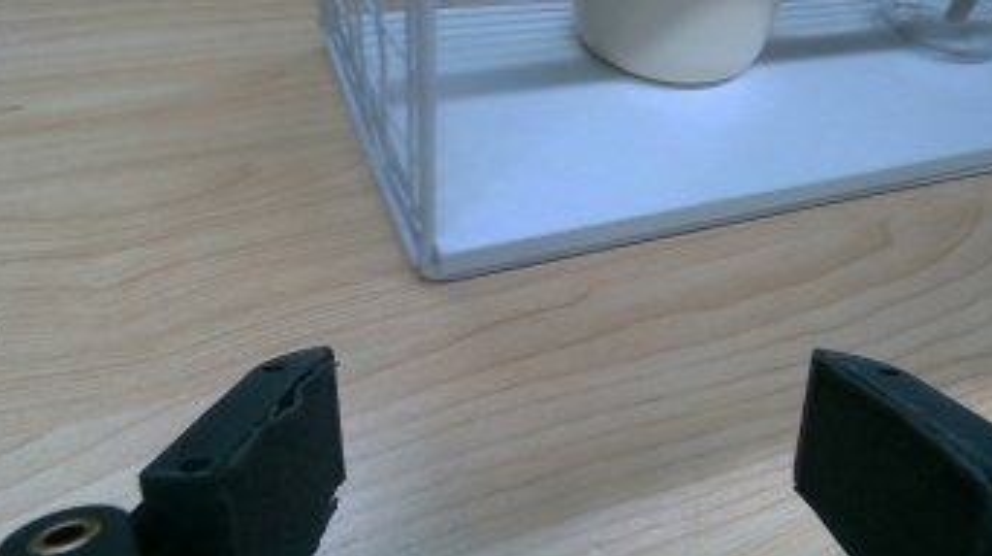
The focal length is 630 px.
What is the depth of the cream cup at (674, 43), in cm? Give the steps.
Physical span ≈ 7.7 cm
Edge pixels: (580, 43), (766, 43)
Span in the image = 766 − 580 = 186 px
Distance from the camera = focal length × physical span / span in the image = 630 × 7.7 / 186 = 26.1 cm
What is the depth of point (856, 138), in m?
0.254
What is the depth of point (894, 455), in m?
0.074
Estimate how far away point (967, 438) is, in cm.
6.7
